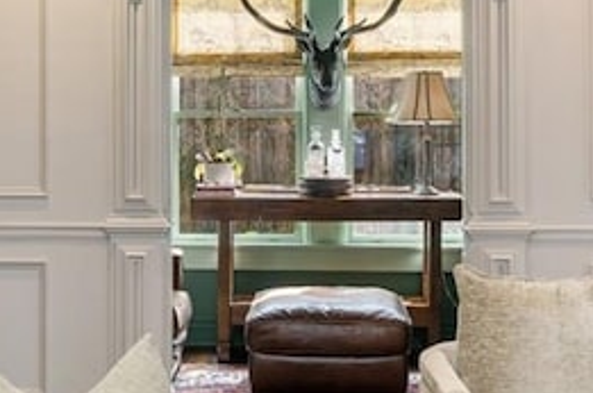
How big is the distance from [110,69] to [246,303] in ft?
8.16

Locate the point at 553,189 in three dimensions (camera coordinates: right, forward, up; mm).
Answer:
(994, 4661, 30)

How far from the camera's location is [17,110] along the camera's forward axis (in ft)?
15.3

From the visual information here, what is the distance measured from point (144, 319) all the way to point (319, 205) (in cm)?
190

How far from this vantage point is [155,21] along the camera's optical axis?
4625 millimetres

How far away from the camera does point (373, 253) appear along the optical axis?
7.14 m

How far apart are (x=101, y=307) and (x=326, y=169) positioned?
8.09 feet

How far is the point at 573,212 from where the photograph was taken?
15.3 ft

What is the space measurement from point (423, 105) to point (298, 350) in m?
2.11

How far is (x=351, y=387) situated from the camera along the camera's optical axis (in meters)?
5.28

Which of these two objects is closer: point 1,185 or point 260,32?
point 1,185

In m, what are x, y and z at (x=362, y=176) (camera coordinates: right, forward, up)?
(0.40, 7.35, 0.13)

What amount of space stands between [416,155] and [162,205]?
9.74 feet

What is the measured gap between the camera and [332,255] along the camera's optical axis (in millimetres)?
7186

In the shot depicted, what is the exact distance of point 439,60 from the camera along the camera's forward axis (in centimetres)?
731

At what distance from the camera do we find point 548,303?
10.8 feet

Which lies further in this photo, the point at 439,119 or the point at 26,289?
the point at 439,119

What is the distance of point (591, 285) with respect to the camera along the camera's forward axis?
333 centimetres

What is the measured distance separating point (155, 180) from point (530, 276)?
1511 mm

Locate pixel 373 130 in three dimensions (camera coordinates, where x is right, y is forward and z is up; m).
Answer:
(0.47, 7.32, 0.41)

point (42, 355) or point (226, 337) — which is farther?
point (226, 337)
